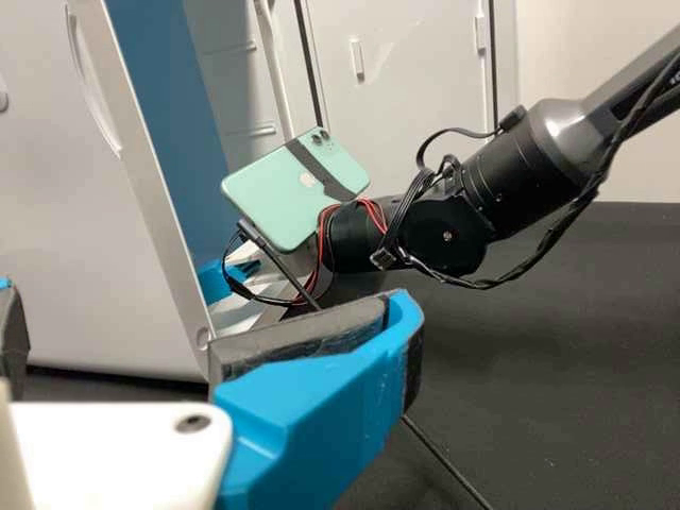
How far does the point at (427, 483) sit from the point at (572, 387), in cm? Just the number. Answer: 13.5
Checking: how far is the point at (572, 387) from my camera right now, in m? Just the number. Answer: 0.354
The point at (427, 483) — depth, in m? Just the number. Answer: 0.302
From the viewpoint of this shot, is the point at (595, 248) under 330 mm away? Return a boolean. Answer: False
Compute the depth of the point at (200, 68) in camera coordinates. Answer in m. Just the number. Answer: 0.529
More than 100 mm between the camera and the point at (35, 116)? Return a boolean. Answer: True
